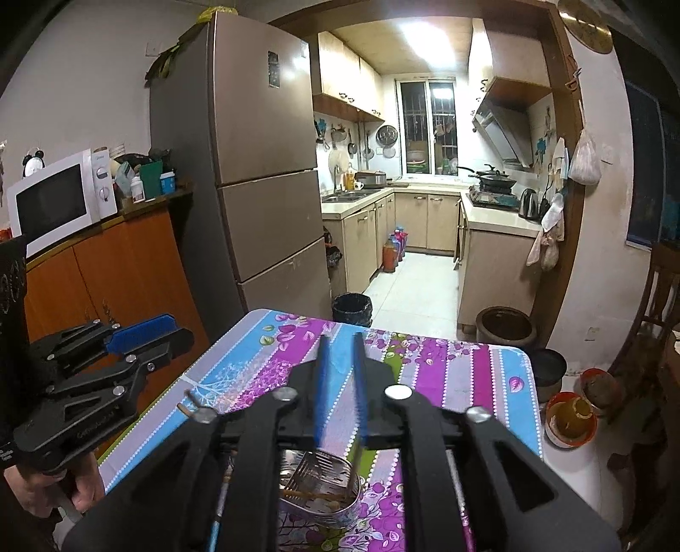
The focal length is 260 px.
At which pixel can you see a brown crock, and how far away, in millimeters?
(505, 327), 1340 millimeters

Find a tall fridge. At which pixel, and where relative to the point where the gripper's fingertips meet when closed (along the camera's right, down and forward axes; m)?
[264, 170], offset (-0.284, -0.443, 0.739)

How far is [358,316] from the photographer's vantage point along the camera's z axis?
158.2 cm

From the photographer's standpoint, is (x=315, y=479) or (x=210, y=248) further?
(x=210, y=248)

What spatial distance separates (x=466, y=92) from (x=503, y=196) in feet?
6.041

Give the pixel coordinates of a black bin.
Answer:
(352, 307)

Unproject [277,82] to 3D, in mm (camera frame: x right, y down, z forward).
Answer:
(-253, -792, 793)

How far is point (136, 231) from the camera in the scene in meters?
0.682

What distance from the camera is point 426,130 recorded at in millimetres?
2824

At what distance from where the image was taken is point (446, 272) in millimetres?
2550

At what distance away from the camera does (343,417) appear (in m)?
0.420

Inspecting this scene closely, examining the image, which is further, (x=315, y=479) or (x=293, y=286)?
(x=293, y=286)

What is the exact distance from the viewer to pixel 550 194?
3.577ft

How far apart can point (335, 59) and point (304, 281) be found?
182.7 centimetres

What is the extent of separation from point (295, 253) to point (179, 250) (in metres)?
0.553

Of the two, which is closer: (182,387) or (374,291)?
(182,387)

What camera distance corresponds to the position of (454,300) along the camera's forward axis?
2069 millimetres

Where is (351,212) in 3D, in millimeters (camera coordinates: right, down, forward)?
(74, -484, 1806)

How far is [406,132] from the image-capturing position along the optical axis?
9.598ft

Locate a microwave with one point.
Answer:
[55,199]

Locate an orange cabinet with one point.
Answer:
(119, 272)

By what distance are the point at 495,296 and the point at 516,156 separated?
3.562ft
